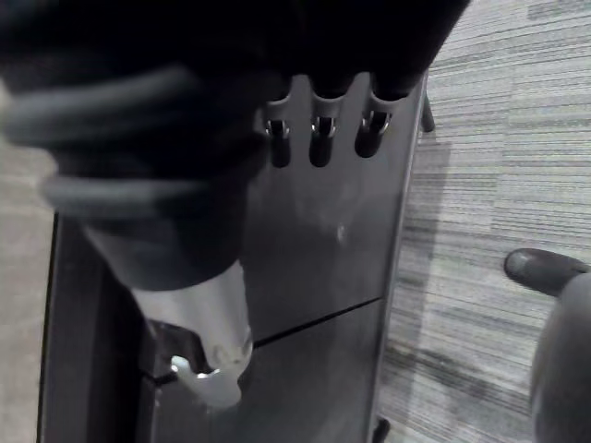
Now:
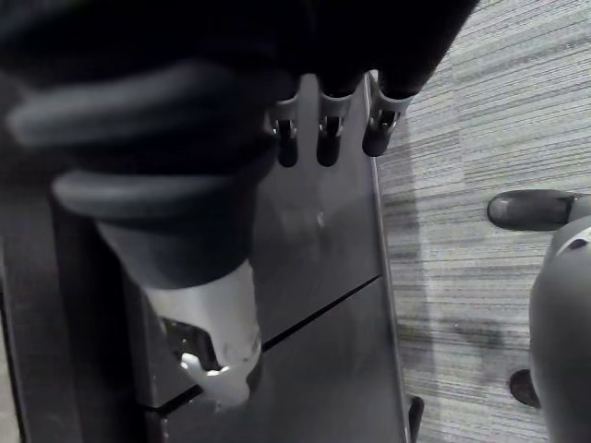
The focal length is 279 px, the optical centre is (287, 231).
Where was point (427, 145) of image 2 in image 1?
[462, 180]
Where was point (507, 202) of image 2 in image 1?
[527, 259]
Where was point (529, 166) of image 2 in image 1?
[559, 229]
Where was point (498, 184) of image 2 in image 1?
[523, 238]
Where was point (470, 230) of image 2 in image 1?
[482, 275]
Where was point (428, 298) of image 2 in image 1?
[421, 329]
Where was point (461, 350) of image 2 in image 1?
[440, 387]
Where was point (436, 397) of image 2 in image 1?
[404, 425]
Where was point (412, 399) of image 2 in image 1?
[380, 420]
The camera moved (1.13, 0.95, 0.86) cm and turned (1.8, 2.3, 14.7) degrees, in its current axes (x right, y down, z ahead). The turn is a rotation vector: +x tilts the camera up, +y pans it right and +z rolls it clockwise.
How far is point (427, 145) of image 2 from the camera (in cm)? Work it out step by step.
Match in image 1: (462, 180)
Lens distortion: small
With the camera's turn undone = (462, 180) rotated by (-1.8, -2.3, -14.7) degrees = (429, 150)
Shift in y = 150 - 145 = 5 px, too small to triangulate
Depth by eye ≈ 60.4 cm
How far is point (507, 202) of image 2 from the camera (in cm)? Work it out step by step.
Match in image 1: (527, 259)
Lens distortion: small
With the camera's turn undone = (527, 259) rotated by (-1.8, -2.3, -14.7) degrees = (509, 208)
Shift in y = 208 - 202 = 6 px, too small to triangulate
Depth by eye ≈ 52.0 cm
